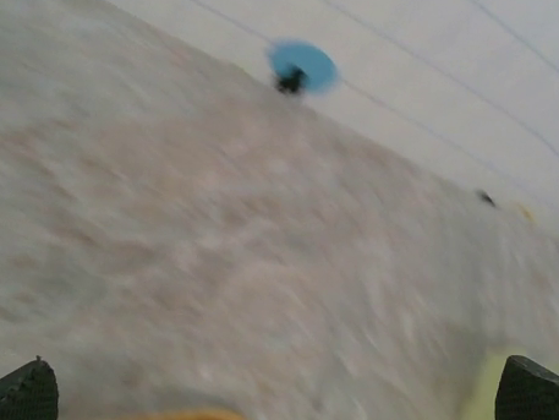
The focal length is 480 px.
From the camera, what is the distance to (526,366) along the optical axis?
0.09 meters

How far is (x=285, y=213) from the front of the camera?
46.0cm

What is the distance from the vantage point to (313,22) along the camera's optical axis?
52.9cm

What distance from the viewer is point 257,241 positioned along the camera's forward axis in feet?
1.38

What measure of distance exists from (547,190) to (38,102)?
72.4 cm

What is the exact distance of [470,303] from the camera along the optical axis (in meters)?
0.56

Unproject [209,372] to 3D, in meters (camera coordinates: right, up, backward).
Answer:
(-0.048, -0.113, -0.328)

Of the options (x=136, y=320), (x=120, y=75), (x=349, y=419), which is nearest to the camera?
(x=136, y=320)

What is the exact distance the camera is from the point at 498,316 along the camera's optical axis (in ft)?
1.89

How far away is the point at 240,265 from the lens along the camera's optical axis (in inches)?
15.57

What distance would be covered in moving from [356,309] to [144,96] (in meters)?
0.28

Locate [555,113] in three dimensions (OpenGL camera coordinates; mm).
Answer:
(364, 127, -635)

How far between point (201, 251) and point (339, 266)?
14.7 cm

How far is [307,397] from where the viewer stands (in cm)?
36.3

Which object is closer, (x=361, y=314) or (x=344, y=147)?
(x=361, y=314)

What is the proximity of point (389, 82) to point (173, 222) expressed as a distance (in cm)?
34.8

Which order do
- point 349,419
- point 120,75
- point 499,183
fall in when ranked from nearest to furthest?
point 349,419 → point 120,75 → point 499,183

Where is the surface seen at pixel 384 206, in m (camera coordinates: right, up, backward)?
(0.123, 0.004, -0.564)

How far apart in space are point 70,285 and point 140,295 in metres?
0.05

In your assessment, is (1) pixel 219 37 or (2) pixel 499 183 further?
(2) pixel 499 183

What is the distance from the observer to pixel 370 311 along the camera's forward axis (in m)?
0.45

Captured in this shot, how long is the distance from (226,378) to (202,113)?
25.7 cm
